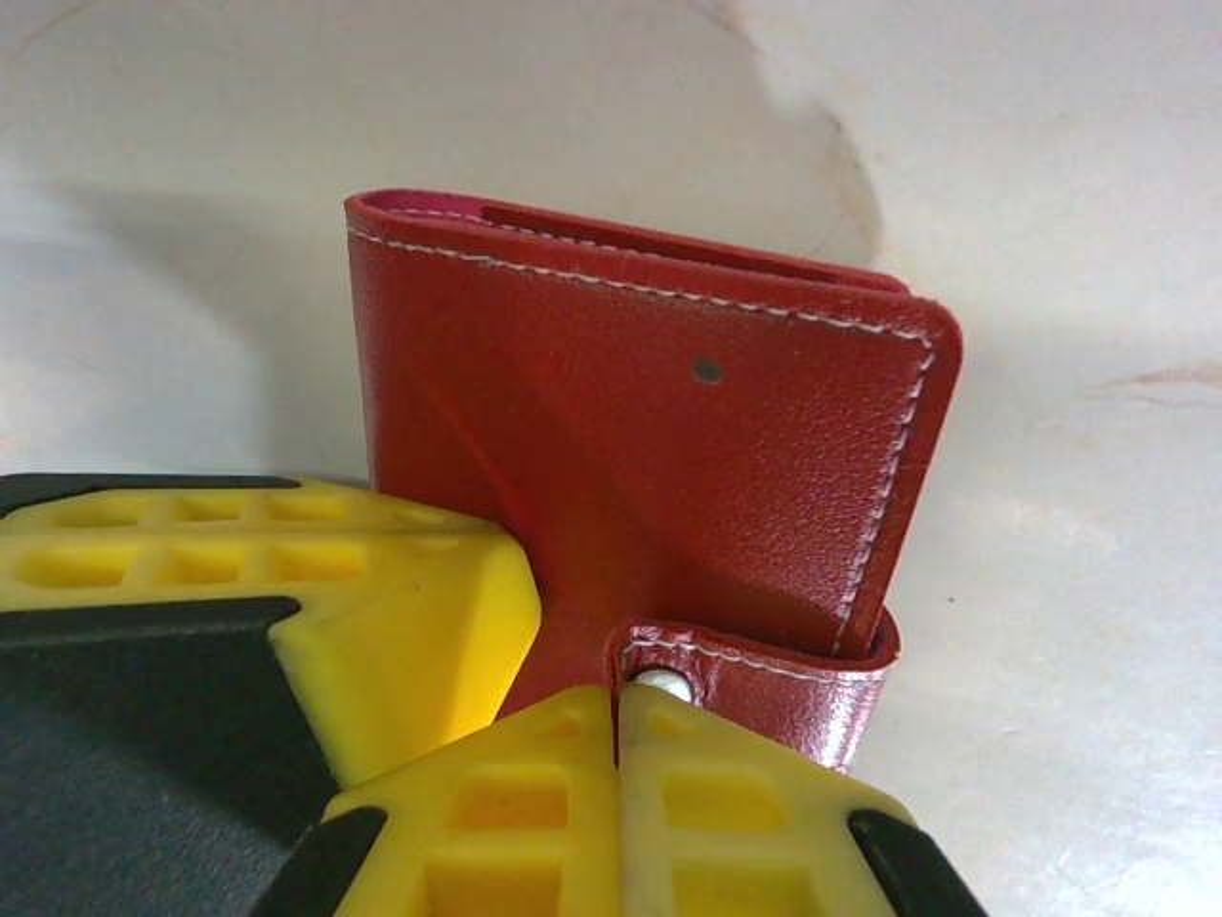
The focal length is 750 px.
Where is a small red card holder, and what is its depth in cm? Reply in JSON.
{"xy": [697, 425], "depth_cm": 8.4}
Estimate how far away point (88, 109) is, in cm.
12.0
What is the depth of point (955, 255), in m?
0.085
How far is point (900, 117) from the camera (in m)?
0.081
